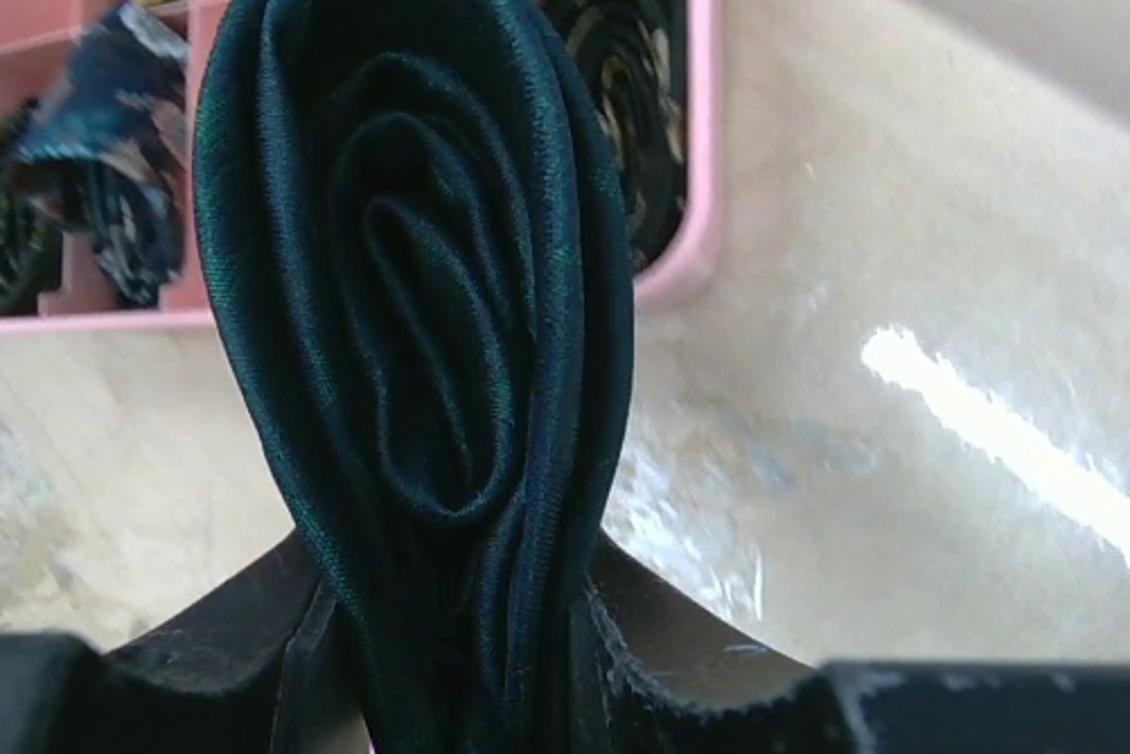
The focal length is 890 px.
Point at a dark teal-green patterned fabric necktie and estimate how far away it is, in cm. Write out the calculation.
Position in the image: (411, 215)
Edges: (255, 421), (629, 281)
Apparent size = √((629 − 255)² + (421 − 281)²) = 399 px
True size ≈ 4.1 cm
Distance from the camera = focal length × true size ÷ apparent size = 890 × 4.1 ÷ 399 = 9.1 cm
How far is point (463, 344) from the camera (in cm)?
9.9
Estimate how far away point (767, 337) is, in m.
0.30
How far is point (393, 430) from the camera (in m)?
0.10
